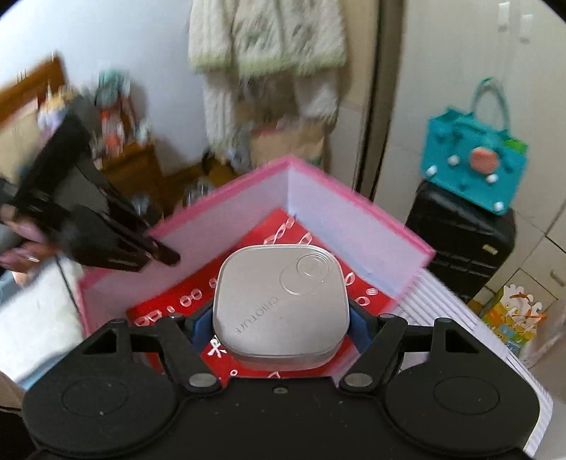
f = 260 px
The camera's distance to the pink box @ <354, 226> comes out to 29.8 centimetres.
The estimated depth of the silver case @ <281, 304> from the camera is 11.8 centimetres.
From the viewpoint of this photo, point <414, 323> is 29.2 centimetres away.
How much farther point <302, 55> is than point <74, 379> from the camera: 73.9 centimetres.
Seen from the camera, of point <117, 338> and point <336, 104> the further one is point <336, 104>.
